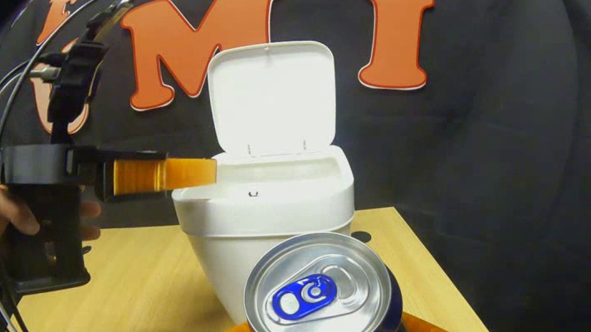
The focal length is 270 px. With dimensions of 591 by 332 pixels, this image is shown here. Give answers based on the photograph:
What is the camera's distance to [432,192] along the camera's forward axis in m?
0.668

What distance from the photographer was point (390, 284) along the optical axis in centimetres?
8.6

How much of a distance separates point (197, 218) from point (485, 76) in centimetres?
67.3

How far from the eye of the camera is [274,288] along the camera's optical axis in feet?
0.316

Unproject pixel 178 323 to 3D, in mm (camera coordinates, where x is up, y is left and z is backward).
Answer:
(-272, 201, -323)

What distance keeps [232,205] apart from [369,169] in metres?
0.476

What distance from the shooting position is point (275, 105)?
1.264 ft

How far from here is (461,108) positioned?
0.540m

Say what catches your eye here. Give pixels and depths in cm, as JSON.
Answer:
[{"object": "bin", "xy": [269, 217], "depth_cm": 22.1}, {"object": "can", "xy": [321, 301], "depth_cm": 8.7}, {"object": "tabletop", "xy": [128, 304], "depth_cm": 35.6}]

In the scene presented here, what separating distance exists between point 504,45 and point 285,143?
594 mm

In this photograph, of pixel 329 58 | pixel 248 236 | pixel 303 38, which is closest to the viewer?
pixel 248 236

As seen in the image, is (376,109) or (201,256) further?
(376,109)

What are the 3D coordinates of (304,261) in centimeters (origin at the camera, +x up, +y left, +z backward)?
(-4.4, -0.3, -10.1)

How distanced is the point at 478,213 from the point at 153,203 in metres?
0.875

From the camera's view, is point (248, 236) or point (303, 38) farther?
point (303, 38)

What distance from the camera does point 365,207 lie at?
69.5 cm

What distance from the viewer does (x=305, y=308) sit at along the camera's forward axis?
0.086 m

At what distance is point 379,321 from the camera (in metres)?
0.077
